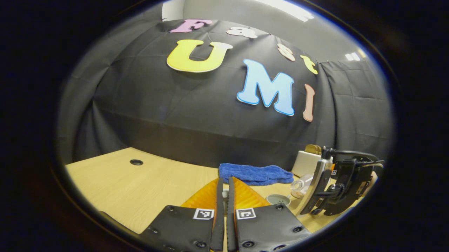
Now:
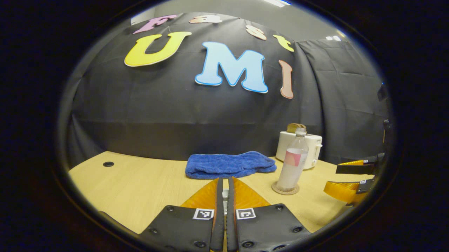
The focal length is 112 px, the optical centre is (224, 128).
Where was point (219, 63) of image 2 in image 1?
[257, 84]
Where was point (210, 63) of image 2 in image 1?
[250, 82]
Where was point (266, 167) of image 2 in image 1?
[286, 179]
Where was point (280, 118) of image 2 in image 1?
[300, 138]
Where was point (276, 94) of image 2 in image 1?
[299, 117]
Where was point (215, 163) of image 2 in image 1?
[245, 172]
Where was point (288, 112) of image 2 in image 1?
[306, 133]
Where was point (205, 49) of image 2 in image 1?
[245, 66]
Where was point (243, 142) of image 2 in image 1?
[267, 157]
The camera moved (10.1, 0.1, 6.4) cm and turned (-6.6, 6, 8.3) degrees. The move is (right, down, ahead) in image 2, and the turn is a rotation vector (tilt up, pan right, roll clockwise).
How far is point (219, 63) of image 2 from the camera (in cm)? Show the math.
Match in image 1: (257, 84)
Lens distortion: too large to triangulate
Estimated depth ≈ 46.0 cm
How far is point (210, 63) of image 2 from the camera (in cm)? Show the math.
Match in image 1: (250, 82)
Lens distortion: too large to triangulate
Estimated depth ≈ 44.7 cm
